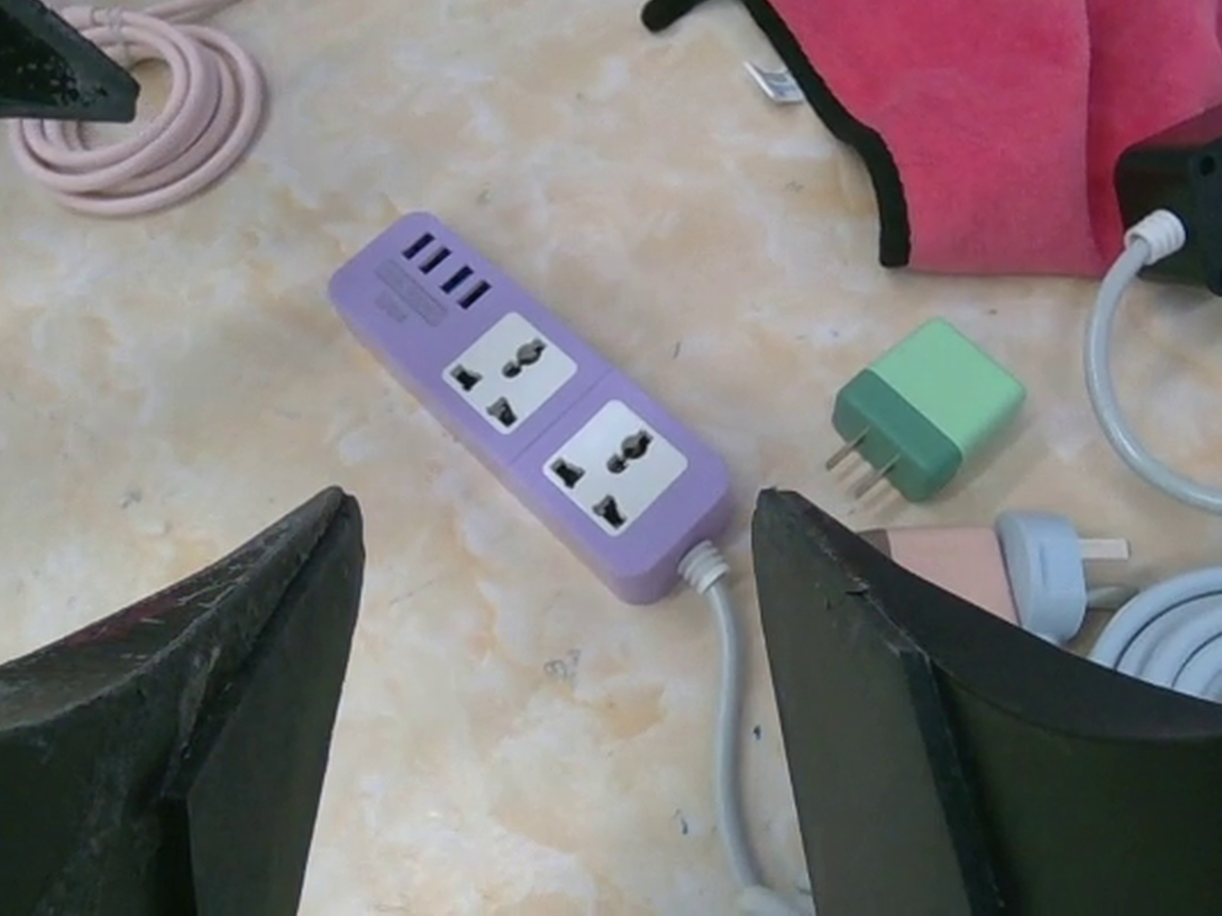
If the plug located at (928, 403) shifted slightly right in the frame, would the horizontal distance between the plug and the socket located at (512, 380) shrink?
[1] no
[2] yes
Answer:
[1] no
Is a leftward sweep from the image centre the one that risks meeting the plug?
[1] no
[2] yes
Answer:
[1] no
